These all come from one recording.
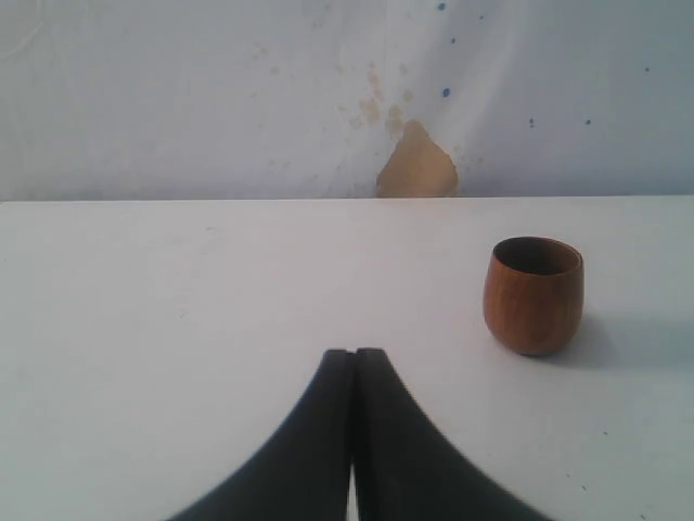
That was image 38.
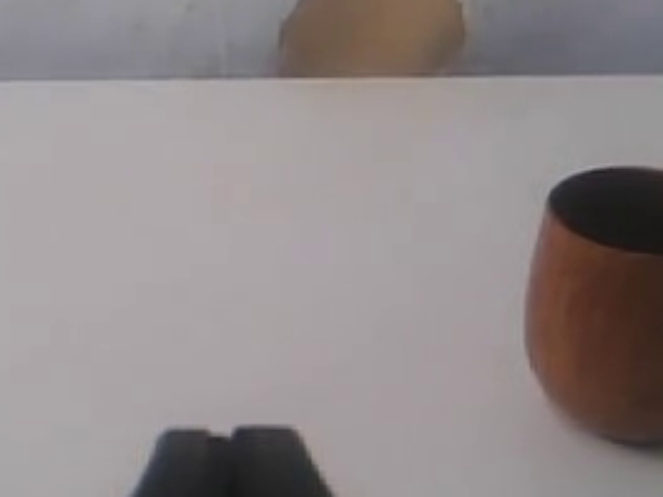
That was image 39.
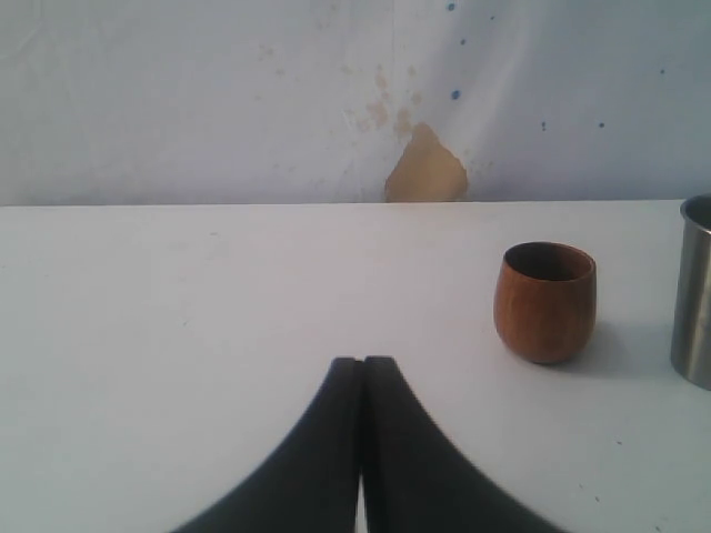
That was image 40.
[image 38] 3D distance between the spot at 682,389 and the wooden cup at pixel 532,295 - 5 inches
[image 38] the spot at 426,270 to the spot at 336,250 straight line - 4 inches
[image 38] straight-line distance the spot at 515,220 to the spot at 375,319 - 10 inches
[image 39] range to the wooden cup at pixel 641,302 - 16 inches
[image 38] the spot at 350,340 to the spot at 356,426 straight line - 14 inches
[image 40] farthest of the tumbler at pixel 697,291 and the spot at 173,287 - the spot at 173,287
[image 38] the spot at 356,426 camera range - 4 inches
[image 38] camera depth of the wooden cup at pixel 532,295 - 15 inches
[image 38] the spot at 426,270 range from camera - 21 inches
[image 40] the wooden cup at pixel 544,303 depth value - 15 inches
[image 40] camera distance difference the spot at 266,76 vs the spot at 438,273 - 4 inches
